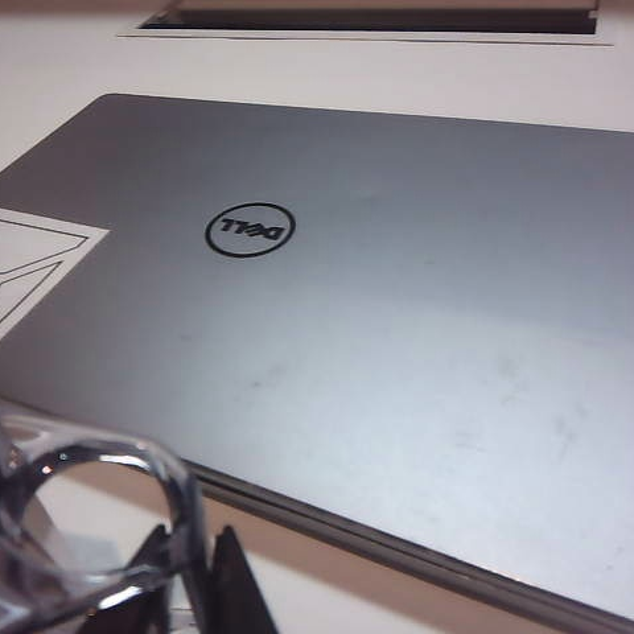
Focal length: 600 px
Prompt: The laptop at (386, 322) is on the left or the right of the end effector?
Response: right

Prompt: Robot, how far forward along the gripper's pointing direction is the laptop at (386, 322) from your fingertips (cm)? Digits only.
Response: 11.9

Prompt: Tell me how far into the scene the round logo at (251, 230) sits, measured from the camera. Report lengths in cm. Digits only.
Response: 26.4

